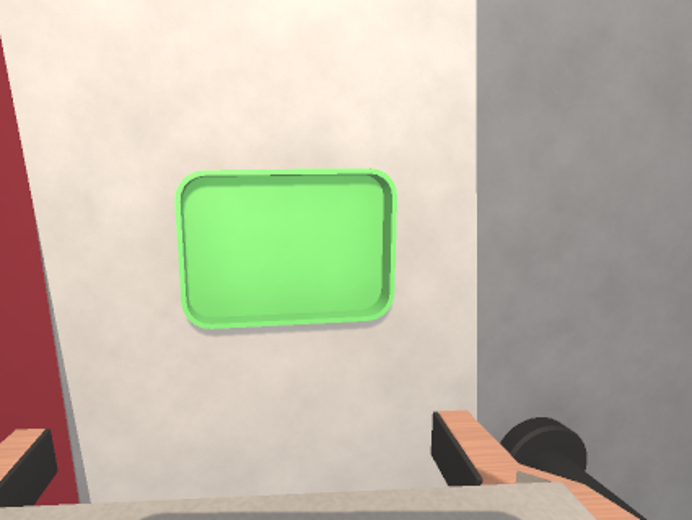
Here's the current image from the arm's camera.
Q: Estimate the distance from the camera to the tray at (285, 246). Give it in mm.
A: 404 mm.
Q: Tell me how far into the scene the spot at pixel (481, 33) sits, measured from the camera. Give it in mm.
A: 429 mm.
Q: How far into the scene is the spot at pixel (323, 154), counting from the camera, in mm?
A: 406 mm.
